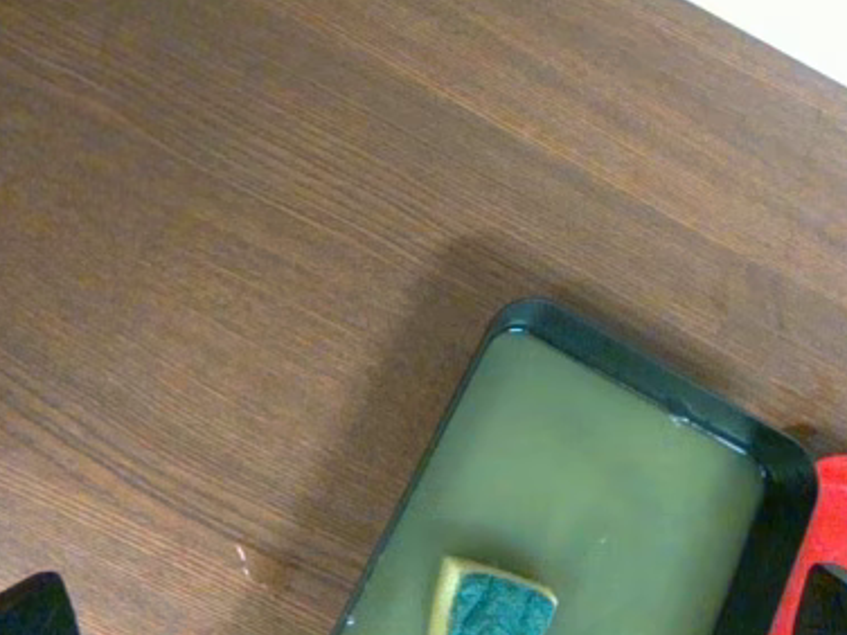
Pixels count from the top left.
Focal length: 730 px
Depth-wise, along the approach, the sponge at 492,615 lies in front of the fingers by 18.1 centimeters.
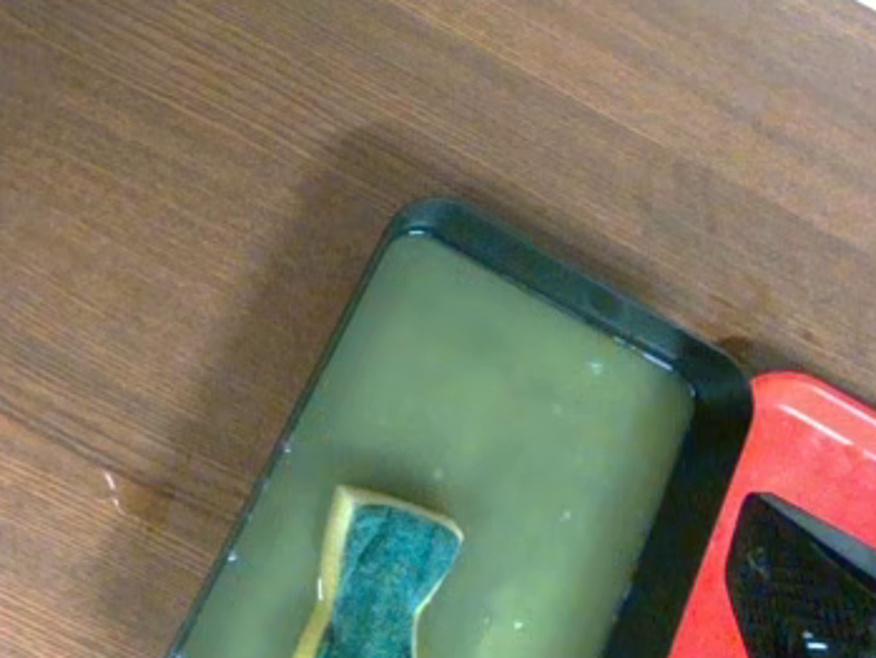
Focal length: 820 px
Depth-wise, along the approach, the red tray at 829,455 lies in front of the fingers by 25.4 centimeters.
